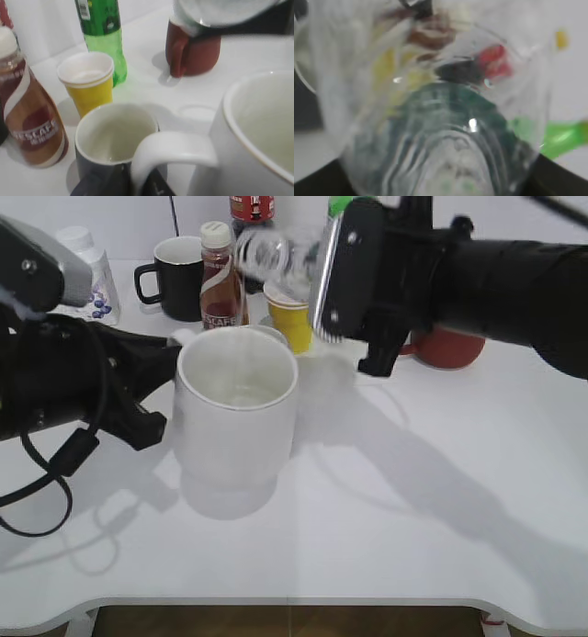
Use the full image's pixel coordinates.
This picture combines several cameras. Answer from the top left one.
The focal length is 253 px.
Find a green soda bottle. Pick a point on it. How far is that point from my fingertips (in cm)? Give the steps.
Where the fingertips would meet: at (135, 189), depth ≈ 12.0 cm
Green soda bottle: at (101, 37), depth ≈ 36.7 cm
Ahead = object depth − fingertip depth = 36.7 − 12.0 = 24.7 cm
Right of the fingertips ≈ -4.3 cm
Down from the fingertips ≈ -14.8 cm
Distance = √(ahead² + right² + down²) = √(24.7² + (-4.3)² + (-14.8)²) = 29.1 cm
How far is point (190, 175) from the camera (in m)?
0.279
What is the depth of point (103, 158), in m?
0.285
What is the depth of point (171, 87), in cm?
41.1
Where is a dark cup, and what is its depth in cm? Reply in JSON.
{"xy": [114, 142], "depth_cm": 28.2}
